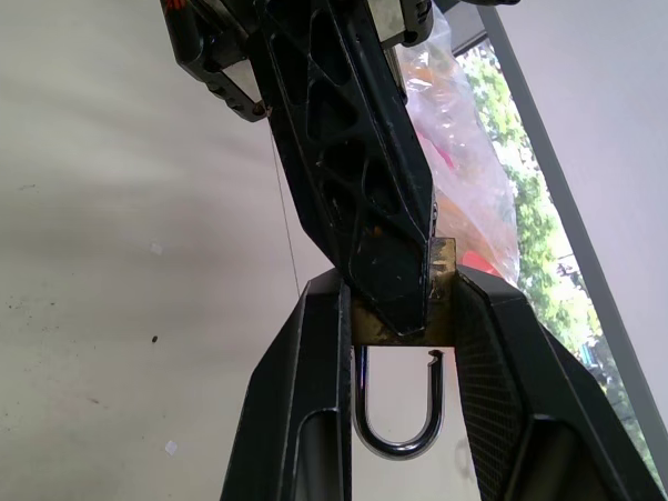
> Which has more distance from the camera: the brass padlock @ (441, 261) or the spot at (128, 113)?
The spot at (128, 113)
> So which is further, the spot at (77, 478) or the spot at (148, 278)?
The spot at (148, 278)
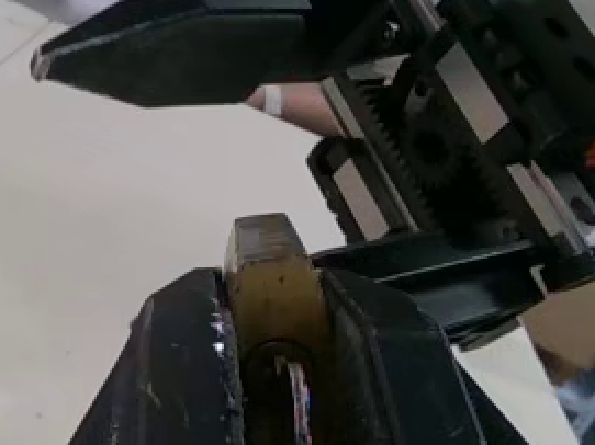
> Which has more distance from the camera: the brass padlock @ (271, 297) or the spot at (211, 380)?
The brass padlock @ (271, 297)
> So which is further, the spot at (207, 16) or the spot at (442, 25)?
The spot at (442, 25)
